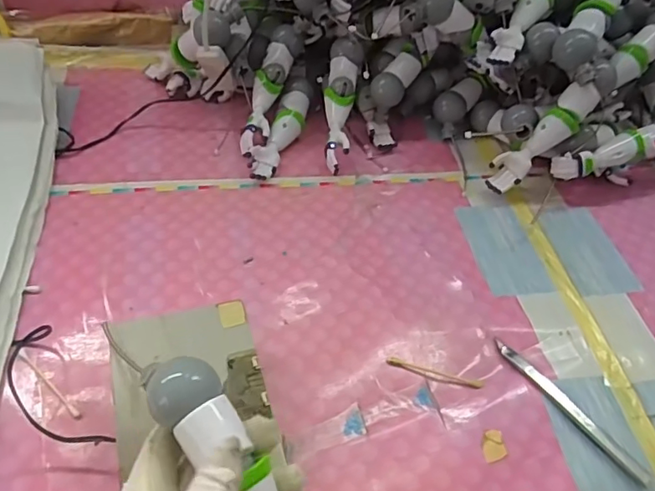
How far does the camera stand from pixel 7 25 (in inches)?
23.84

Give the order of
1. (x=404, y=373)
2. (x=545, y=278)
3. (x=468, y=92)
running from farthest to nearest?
(x=468, y=92) > (x=545, y=278) > (x=404, y=373)

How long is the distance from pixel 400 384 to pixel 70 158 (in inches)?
15.16

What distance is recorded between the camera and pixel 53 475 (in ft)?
1.120

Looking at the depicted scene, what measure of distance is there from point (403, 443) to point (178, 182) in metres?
0.315

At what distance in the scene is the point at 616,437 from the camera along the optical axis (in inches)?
15.77

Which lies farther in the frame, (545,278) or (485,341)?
(545,278)

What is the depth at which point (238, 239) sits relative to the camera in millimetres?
487

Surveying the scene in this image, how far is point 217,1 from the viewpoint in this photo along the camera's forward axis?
54.5 centimetres

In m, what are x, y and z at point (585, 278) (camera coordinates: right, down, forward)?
(0.231, 0.029, 0.498)

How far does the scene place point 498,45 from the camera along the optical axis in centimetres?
53.4

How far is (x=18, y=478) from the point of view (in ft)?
1.109

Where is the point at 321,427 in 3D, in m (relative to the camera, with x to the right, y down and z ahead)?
(-0.004, 0.128, 0.382)

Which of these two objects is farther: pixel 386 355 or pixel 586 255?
pixel 586 255

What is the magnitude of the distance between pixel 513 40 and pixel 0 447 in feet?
1.795

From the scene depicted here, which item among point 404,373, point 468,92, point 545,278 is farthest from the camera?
point 468,92

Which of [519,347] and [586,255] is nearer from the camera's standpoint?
[519,347]

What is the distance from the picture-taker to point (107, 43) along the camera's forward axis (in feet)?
2.114

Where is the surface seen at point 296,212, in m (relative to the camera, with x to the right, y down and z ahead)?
(-0.030, -0.031, 0.519)

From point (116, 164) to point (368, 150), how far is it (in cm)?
26.1

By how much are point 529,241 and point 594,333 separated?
0.346 ft

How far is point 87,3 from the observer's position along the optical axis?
2.074ft

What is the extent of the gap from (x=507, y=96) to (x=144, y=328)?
0.458m
